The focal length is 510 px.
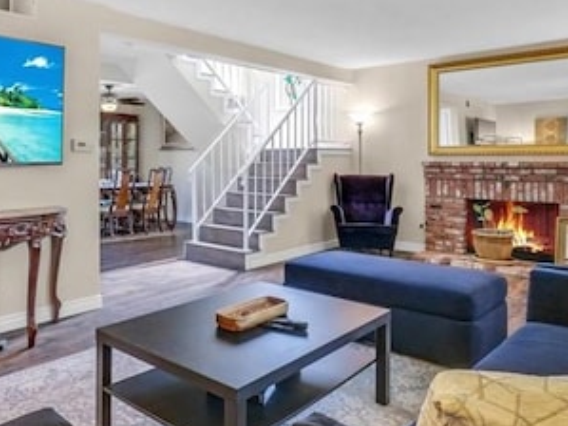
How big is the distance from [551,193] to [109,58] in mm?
5499

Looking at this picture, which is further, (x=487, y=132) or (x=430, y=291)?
(x=487, y=132)

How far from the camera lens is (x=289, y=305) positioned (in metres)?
2.56

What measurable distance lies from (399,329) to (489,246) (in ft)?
10.9

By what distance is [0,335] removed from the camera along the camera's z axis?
10.0 feet

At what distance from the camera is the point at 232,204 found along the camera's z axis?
6.27m

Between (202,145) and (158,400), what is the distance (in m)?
6.13

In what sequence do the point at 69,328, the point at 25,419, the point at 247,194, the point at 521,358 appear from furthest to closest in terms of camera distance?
1. the point at 247,194
2. the point at 69,328
3. the point at 521,358
4. the point at 25,419

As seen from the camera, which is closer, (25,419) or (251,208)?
(25,419)

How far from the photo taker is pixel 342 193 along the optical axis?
21.3 feet

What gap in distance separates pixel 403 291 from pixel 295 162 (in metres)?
3.42

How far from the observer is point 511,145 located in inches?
240

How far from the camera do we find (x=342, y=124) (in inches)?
275

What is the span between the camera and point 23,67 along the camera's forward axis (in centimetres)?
299

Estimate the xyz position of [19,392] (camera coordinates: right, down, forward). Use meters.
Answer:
(-1.30, 0.88, 2.39)

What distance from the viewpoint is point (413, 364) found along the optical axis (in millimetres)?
3093

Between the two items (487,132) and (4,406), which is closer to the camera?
(4,406)

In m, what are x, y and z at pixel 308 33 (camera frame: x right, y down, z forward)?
(0.21, -1.71, 4.81)

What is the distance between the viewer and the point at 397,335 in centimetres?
315

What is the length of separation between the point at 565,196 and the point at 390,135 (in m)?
1.90

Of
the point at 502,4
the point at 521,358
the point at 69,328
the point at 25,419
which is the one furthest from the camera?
the point at 502,4

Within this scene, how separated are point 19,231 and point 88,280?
954 mm

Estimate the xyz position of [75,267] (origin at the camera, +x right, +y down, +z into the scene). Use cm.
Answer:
(-154, 40, 356)
